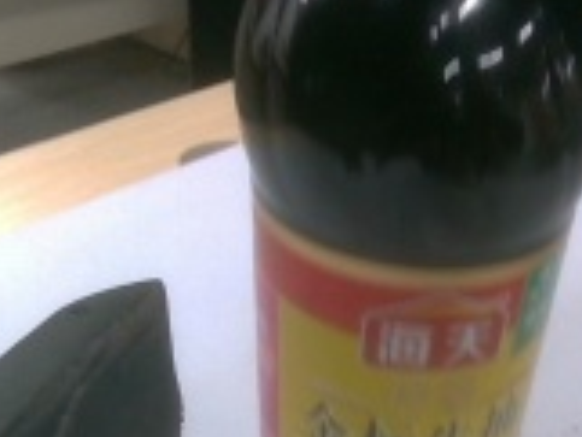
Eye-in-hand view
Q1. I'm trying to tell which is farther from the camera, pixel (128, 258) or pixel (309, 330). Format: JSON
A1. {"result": "pixel (128, 258)"}

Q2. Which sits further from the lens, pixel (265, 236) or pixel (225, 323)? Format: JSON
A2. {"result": "pixel (225, 323)"}

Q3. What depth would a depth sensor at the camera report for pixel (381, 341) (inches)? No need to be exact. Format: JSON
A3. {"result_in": 5}

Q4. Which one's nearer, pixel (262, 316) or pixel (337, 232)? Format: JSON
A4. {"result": "pixel (337, 232)"}

